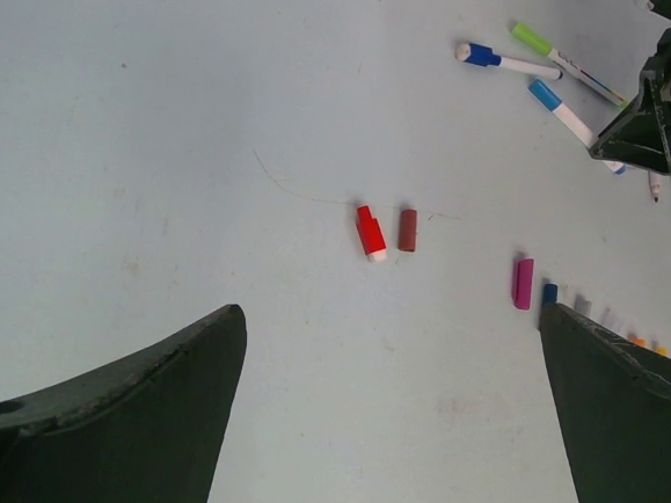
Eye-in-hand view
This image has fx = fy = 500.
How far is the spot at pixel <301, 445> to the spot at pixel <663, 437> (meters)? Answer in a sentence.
A straight line from the spot at pixel <301, 445> to the spot at pixel <663, 437> would be 0.278 meters long.
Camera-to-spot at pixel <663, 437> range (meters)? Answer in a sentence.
The depth of the spot at pixel <663, 437> is 0.074 meters.
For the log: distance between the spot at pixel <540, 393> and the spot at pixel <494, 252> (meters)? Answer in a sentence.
The spot at pixel <540, 393> and the spot at pixel <494, 252> are 0.120 meters apart.
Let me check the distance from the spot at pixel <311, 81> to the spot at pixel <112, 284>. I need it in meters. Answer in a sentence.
A straight line from the spot at pixel <311, 81> to the spot at pixel <112, 284> would be 0.192 meters long.
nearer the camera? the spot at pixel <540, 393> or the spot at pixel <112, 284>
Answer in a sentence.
When the spot at pixel <540, 393> and the spot at pixel <112, 284> are compared by distance to the camera, the closer is the spot at pixel <112, 284>.
